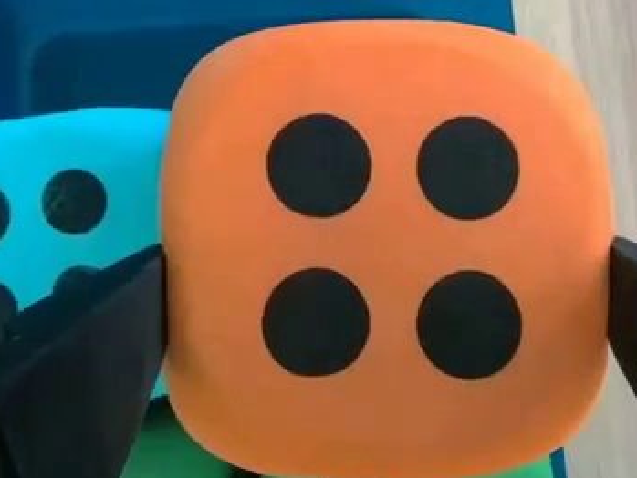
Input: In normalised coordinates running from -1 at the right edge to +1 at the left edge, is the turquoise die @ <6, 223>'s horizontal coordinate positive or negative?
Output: positive
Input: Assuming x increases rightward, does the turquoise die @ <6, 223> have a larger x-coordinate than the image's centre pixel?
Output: no
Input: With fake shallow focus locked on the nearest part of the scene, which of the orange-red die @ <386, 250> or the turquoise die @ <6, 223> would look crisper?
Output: the orange-red die
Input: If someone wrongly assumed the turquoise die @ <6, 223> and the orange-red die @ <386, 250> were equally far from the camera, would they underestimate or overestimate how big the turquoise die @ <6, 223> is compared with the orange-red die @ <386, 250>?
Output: underestimate
